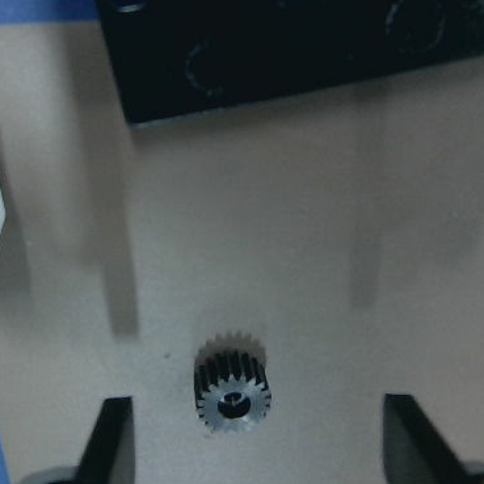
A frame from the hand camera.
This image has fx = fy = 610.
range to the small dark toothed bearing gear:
6.6in
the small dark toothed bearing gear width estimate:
0.8in
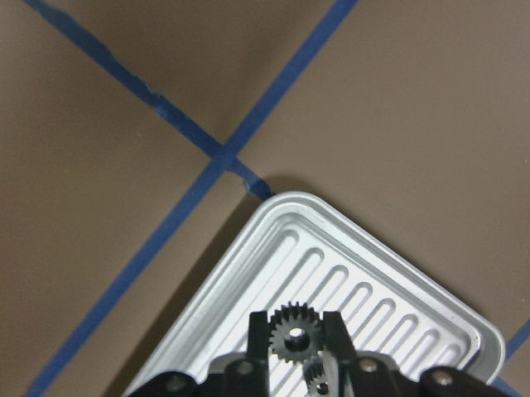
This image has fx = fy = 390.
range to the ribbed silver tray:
9.5in
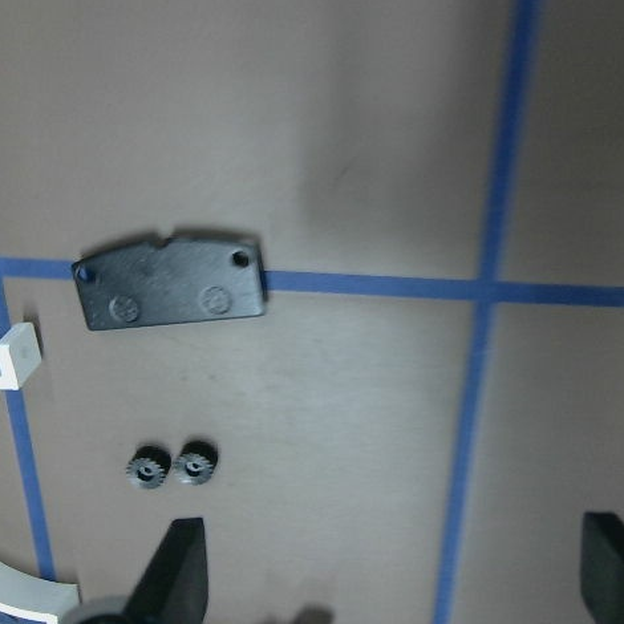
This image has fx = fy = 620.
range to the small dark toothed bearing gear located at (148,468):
13.2in
